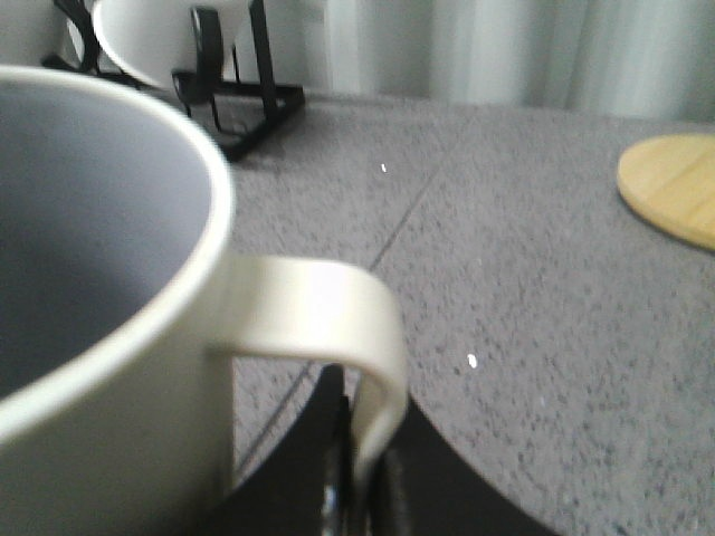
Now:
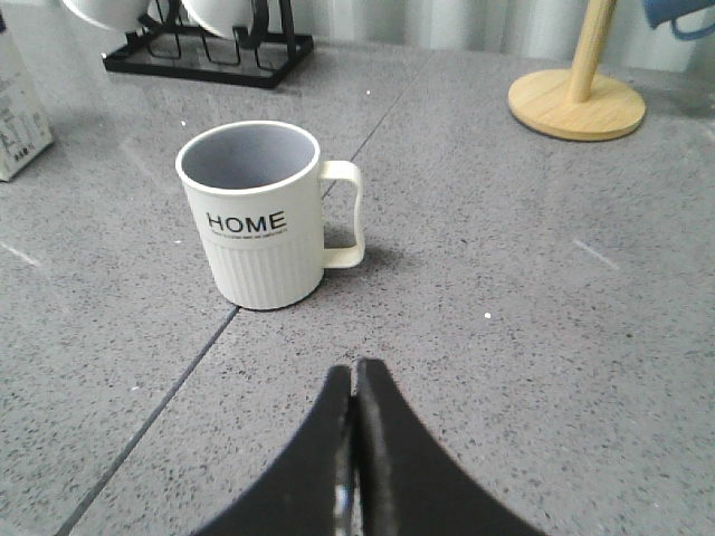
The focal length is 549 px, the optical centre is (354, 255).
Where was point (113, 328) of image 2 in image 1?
out of view
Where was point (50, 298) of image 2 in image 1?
out of view
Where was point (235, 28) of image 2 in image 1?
[175, 74]
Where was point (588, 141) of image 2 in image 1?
out of view
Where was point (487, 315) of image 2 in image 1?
out of view
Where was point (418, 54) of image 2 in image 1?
[455, 111]
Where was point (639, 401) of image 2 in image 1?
out of view
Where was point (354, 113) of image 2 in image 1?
[362, 203]
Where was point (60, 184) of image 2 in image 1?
out of view
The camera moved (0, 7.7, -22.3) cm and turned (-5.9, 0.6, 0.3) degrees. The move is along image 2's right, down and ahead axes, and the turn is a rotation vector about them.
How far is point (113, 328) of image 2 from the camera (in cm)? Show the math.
Same point in image 1: out of view, so can't triangulate
Estimated depth: about 35.1 cm
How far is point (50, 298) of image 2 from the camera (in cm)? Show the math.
Same point in image 1: out of view, so can't triangulate
Estimated depth: about 37.5 cm
